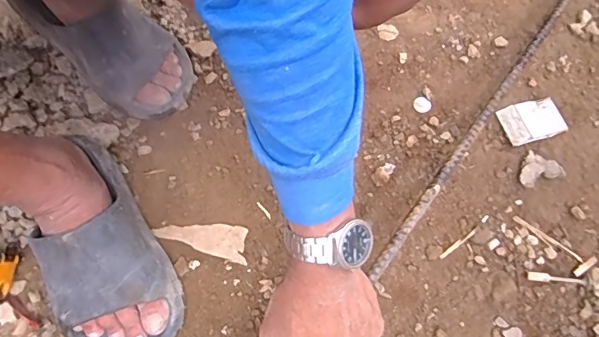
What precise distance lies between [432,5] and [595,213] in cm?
35.5

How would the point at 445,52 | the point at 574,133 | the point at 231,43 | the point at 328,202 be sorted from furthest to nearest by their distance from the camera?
the point at 445,52 → the point at 574,133 → the point at 328,202 → the point at 231,43

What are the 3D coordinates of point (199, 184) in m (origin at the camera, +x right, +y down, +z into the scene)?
(-0.118, 0.020, 0.551)

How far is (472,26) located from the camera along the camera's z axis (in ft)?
2.028

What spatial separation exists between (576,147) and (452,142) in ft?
0.475

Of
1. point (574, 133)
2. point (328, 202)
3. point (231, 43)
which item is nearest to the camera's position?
point (231, 43)

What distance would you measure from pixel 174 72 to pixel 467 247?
41.6 centimetres

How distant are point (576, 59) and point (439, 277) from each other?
35.6 centimetres

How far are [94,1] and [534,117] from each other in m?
0.524

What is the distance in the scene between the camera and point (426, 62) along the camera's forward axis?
60.3 centimetres

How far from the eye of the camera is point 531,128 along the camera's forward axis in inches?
20.75

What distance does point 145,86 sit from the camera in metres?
0.576

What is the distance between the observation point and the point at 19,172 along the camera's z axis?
0.402m

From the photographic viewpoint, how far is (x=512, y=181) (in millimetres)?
511

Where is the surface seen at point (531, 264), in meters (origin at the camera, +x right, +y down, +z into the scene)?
(0.247, 0.103, 0.468)

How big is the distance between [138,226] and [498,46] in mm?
505

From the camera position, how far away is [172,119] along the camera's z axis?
0.590m

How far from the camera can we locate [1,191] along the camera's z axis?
0.381m

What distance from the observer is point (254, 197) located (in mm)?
539

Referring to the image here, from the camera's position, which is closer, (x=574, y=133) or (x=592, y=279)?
(x=592, y=279)

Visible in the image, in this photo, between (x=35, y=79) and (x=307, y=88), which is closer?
(x=307, y=88)

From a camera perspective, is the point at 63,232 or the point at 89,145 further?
the point at 89,145

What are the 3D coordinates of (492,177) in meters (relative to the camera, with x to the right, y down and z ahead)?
(0.226, 0.011, 0.518)
